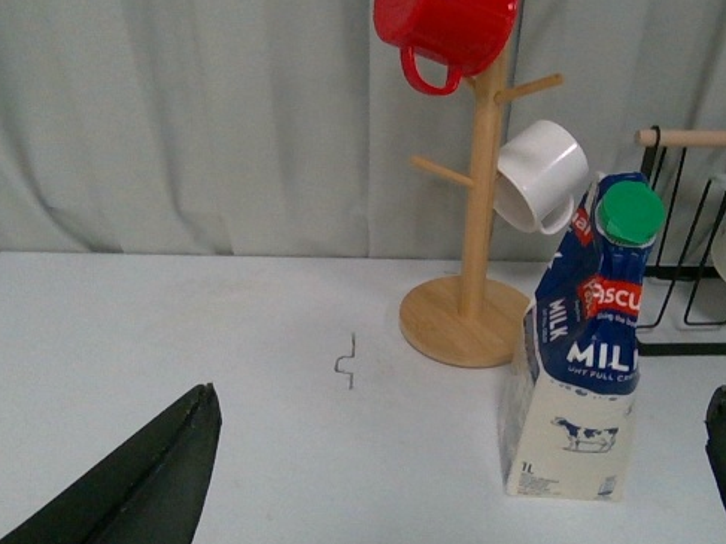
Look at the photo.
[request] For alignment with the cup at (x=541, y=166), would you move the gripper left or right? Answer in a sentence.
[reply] The side of the gripper that the cup at (x=541, y=166) is on is the right.
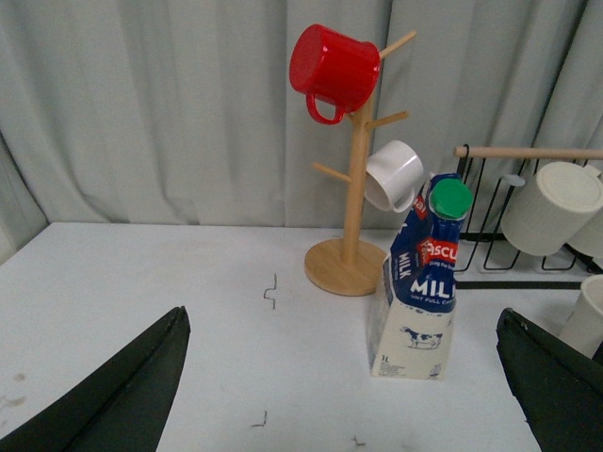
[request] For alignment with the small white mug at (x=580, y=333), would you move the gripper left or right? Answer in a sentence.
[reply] The side of the gripper that the small white mug at (x=580, y=333) is on is the right.
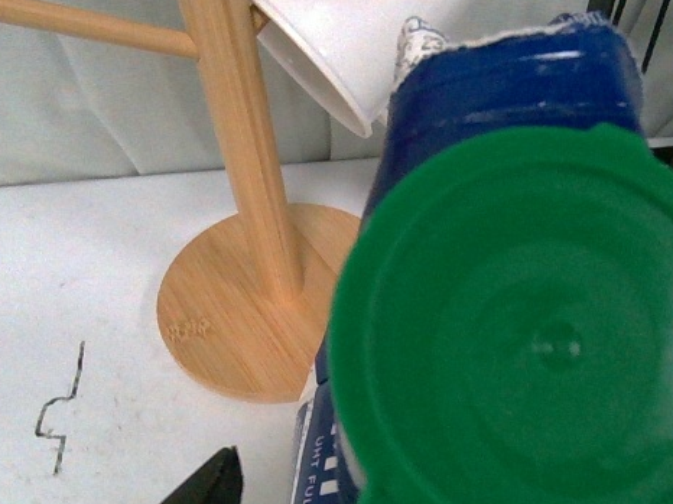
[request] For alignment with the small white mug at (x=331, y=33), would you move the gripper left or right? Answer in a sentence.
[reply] The side of the gripper that the small white mug at (x=331, y=33) is on is the left.
